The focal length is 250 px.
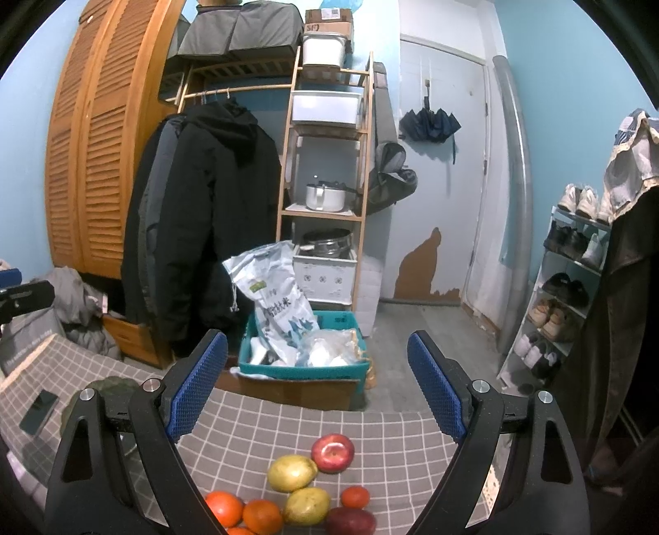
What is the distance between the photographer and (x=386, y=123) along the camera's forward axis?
0.832 meters

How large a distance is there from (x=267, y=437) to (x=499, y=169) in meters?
1.932

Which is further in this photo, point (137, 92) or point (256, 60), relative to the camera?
point (256, 60)

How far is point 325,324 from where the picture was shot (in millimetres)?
870

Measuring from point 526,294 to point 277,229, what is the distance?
4.561 ft

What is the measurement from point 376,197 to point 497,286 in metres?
1.233

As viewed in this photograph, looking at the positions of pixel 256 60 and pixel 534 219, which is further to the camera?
pixel 534 219

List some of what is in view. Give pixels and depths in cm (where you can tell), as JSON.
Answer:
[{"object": "dark red fruit", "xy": [351, 523]}, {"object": "red apple", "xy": [333, 452], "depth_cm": 33.2}, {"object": "phone", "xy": [39, 412]}]

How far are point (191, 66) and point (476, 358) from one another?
207.5cm

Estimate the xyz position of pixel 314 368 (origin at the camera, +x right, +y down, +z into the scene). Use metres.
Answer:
(-0.012, 0.264, 0.622)

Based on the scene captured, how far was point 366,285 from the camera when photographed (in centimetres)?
127.1

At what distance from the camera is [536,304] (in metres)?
0.830

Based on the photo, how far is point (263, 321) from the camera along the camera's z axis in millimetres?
699

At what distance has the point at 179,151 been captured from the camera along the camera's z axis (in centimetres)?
62.6

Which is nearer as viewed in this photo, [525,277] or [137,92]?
[137,92]

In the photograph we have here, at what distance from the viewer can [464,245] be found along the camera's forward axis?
166.7cm

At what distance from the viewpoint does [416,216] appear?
5.318 ft

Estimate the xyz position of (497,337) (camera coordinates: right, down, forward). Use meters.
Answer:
(1.195, 0.473, 1.342)
